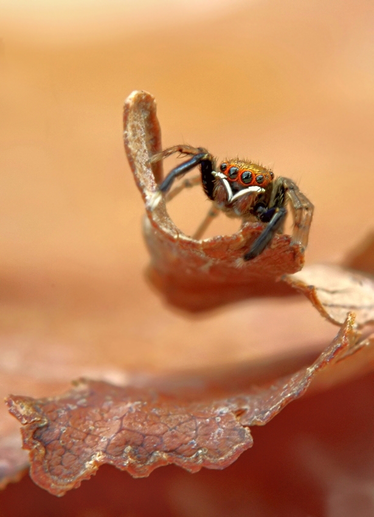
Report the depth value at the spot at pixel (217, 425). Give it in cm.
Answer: 2.7 centimeters
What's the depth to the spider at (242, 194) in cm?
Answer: 3.4 centimeters
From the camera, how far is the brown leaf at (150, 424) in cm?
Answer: 2.8 centimeters
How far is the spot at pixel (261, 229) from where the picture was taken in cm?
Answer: 2.7 centimeters
